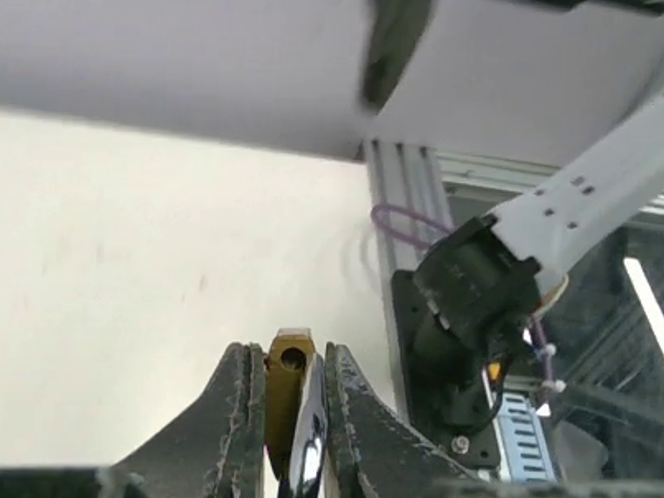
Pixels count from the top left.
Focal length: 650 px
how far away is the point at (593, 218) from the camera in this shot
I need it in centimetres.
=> About 44.6 centimeters
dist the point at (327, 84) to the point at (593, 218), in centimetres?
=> About 36.3 centimeters
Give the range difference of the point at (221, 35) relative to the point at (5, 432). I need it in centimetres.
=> About 23.2 centimeters
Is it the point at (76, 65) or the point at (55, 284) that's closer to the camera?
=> The point at (55, 284)
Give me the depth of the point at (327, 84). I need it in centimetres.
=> About 71.6 centimeters
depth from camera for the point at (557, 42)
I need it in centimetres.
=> About 70.0 centimeters
